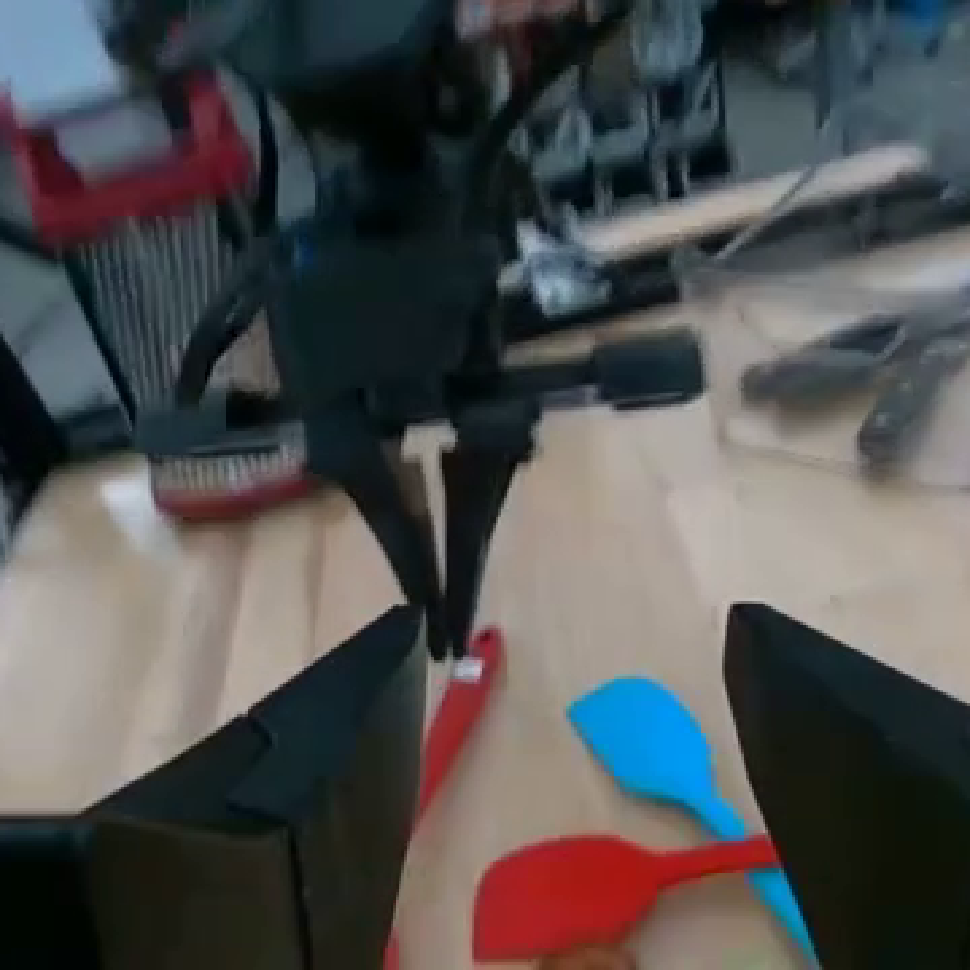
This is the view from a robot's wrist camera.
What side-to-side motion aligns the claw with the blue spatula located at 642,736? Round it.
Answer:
It's 5cm to the right.
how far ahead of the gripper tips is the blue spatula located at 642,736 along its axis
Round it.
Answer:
Estimated 19cm.
